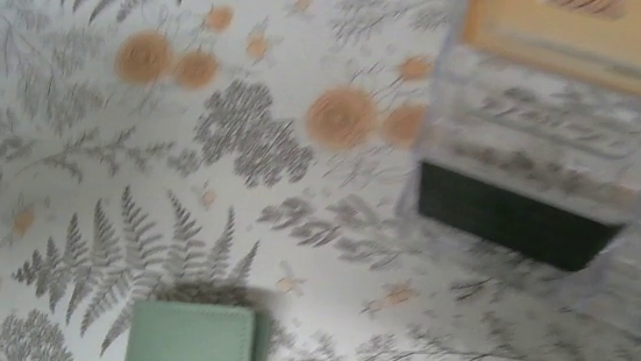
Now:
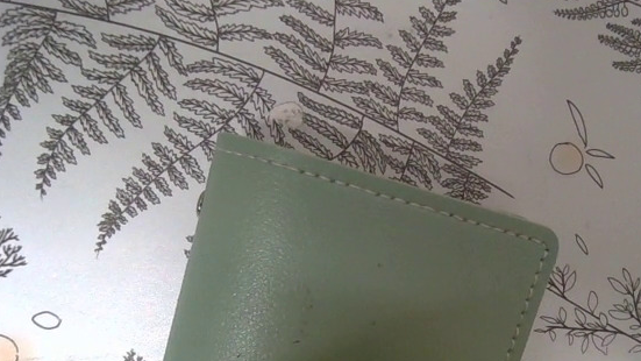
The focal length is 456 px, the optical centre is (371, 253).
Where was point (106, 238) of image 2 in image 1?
[104, 350]
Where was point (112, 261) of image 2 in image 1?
[106, 359]
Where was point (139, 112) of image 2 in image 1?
[117, 298]
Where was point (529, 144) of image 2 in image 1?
[267, 283]
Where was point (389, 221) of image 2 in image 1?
[192, 322]
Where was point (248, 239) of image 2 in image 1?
[143, 337]
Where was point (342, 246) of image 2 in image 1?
[175, 334]
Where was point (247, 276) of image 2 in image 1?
[142, 351]
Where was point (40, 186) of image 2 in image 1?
[81, 333]
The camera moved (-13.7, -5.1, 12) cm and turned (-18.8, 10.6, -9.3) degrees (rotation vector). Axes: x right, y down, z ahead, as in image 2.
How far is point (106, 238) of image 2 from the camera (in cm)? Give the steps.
In image 1: (104, 350)
Lens distortion: small
Without the rotation = (104, 350) rotated by (18.8, -10.6, 9.3) degrees = (-26, 143)
Parallax in x = -26 - 106 = -132 px
Pixels from centre = -26 - 371 = -397 px
Depth = (focal length * move right - pixels from centre * move ahead) / parallax = (456 * (-13.7) - (-397) * 12) / (-132) = (-6247.2 - (-4764)) / (-132) = -1483.2 / (-132) = 11.2 cm
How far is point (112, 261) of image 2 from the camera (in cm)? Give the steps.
In image 1: (106, 359)
Lens distortion: small
Without the rotation = (106, 359) rotated by (18.8, -10.6, 9.3) degrees = (-23, 154)
Parallax in x = -23 - 112 = -135 px
Pixels from centre = -23 - 371 = -394 px
Depth = (focal length * move right - pixels from centre * move ahead) / parallax = (456 * (-13.7) - (-394) * 12) / (-135) = (-6247.2 - (-4728)) / (-135) = -1519.2 / (-135) = 11.3 cm
